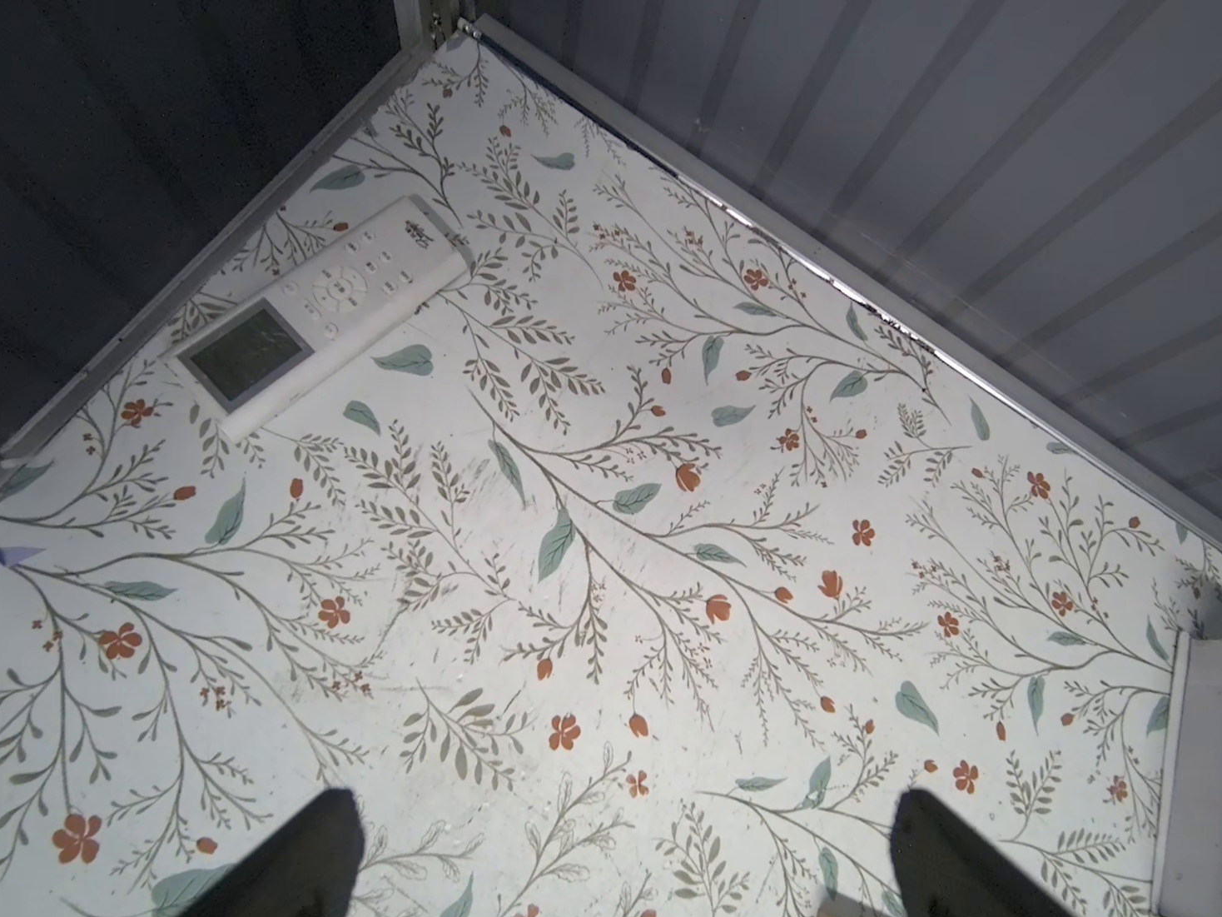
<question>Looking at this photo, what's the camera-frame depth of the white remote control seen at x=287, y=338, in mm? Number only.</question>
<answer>290</answer>
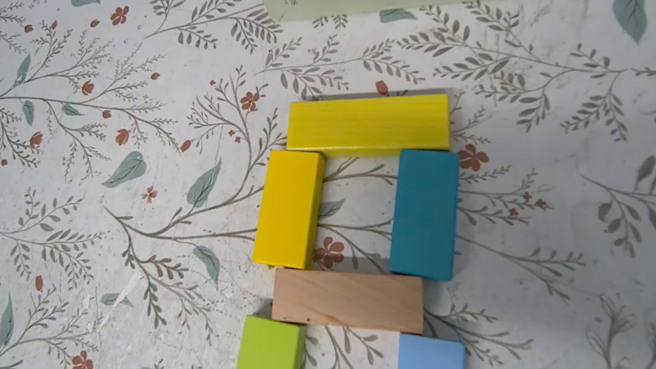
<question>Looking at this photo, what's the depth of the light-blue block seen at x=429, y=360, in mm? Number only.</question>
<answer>187</answer>
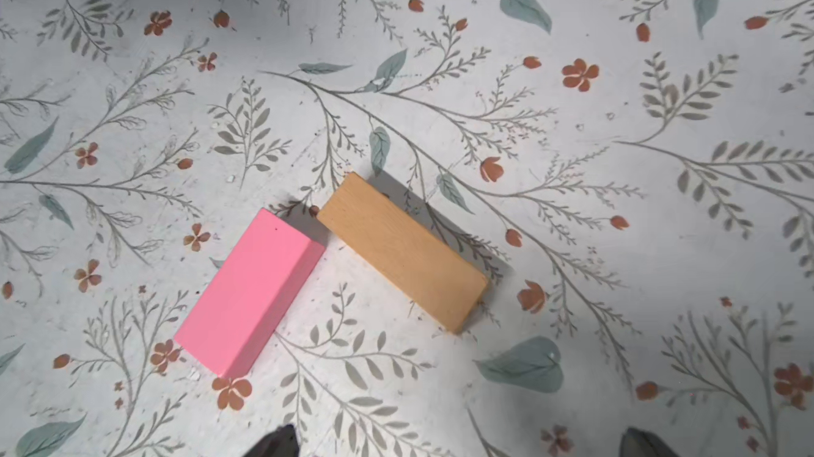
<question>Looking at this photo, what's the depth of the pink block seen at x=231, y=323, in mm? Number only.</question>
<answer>164</answer>
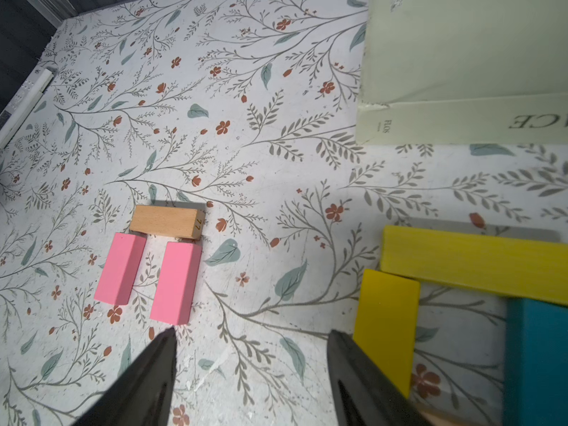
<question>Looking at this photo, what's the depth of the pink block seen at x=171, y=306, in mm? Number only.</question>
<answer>191</answer>
